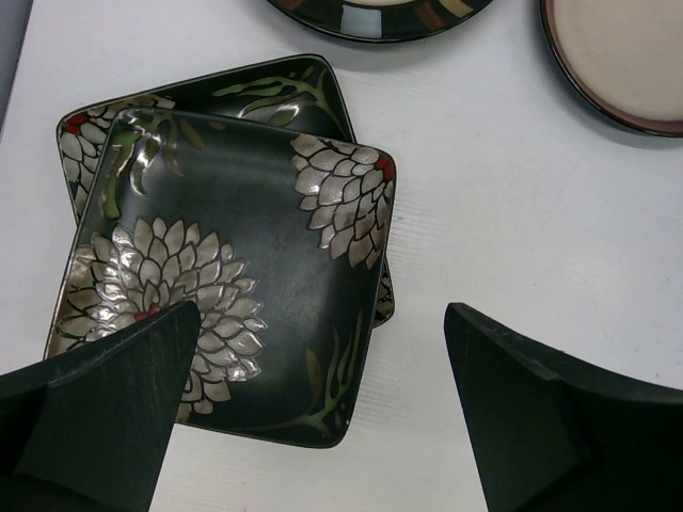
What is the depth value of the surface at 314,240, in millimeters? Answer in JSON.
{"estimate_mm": 275}
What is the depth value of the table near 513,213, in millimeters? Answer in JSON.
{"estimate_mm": 310}
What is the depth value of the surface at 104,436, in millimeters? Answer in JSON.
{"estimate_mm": 90}
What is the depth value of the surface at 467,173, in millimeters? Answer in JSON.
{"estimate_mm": 309}
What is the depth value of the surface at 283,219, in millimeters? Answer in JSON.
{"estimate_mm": 278}
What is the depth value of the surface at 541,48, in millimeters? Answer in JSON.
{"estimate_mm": 313}
